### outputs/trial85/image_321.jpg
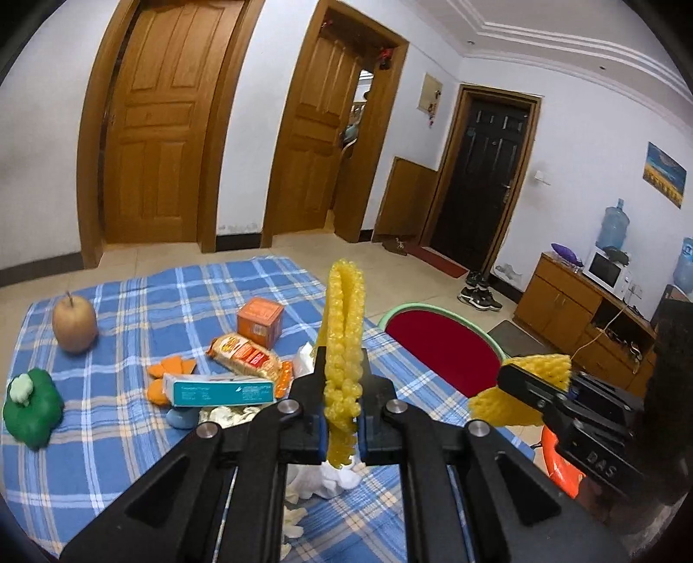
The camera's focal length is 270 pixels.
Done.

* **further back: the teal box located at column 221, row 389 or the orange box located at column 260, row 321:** orange box
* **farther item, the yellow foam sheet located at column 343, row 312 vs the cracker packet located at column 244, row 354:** cracker packet
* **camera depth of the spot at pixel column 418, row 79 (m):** 1.88
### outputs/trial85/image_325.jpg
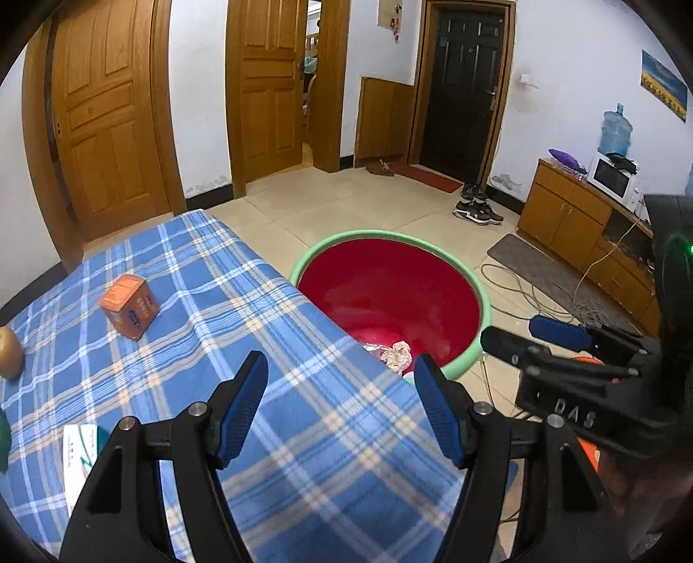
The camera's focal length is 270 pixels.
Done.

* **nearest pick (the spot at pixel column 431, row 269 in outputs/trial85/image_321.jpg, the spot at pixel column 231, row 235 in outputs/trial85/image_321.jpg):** spot at pixel column 231, row 235 in outputs/trial85/image_321.jpg
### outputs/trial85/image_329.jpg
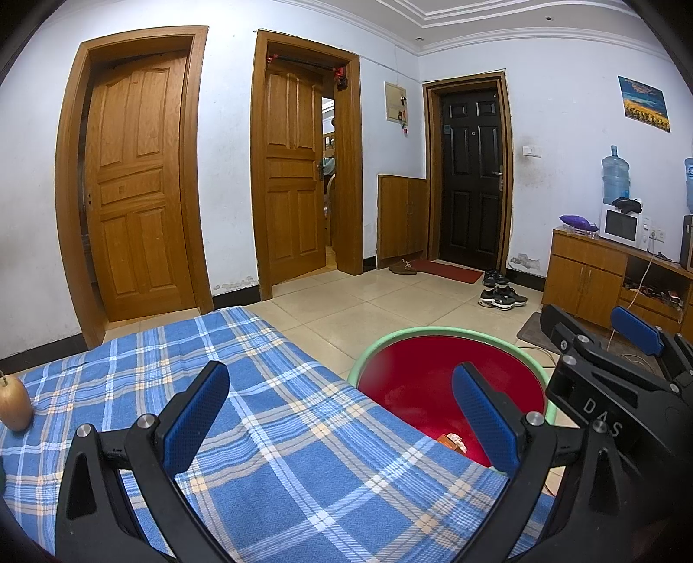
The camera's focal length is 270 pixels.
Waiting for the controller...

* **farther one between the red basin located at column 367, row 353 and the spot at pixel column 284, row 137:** spot at pixel column 284, row 137
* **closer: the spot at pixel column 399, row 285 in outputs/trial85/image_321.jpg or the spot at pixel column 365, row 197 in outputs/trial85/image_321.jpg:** spot at pixel column 399, row 285 in outputs/trial85/image_321.jpg
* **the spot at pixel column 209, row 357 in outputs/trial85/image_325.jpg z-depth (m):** 0.21
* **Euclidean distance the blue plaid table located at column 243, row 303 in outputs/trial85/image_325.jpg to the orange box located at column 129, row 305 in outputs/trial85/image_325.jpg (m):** 0.12
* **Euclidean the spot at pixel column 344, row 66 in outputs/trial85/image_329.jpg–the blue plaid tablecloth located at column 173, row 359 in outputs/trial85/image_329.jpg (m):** 2.51
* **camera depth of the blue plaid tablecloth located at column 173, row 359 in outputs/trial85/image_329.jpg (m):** 0.28
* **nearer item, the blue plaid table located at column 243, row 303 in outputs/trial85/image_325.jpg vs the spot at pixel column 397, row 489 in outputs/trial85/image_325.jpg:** spot at pixel column 397, row 489 in outputs/trial85/image_325.jpg
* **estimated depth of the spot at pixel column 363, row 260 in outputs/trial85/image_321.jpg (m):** 2.16
